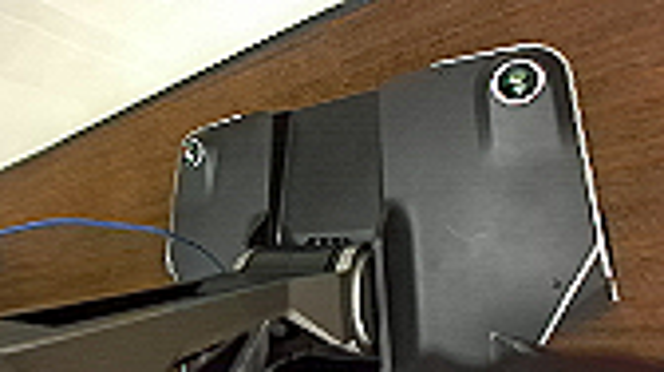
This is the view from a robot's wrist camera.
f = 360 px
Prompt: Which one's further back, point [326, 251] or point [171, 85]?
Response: Point [171, 85].

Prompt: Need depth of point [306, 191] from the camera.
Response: 57.8 cm.

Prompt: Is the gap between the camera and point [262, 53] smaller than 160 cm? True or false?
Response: True.

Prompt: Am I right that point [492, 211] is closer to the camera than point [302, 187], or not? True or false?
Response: True.

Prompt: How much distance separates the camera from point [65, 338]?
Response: 15.6 cm.

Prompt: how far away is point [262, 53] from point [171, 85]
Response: 31.4 cm.

